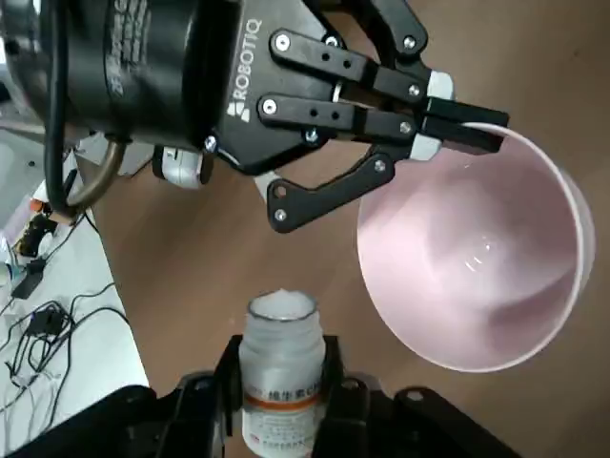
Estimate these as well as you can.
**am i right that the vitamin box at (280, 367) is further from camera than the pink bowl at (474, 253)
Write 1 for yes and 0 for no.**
0

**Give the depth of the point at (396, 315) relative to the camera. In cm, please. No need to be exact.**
21 centimeters

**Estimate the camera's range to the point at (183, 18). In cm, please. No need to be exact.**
13 centimeters

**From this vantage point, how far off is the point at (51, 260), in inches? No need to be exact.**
36 inches

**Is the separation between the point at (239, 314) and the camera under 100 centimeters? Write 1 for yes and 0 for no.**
1

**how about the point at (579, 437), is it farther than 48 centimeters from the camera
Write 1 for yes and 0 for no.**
0

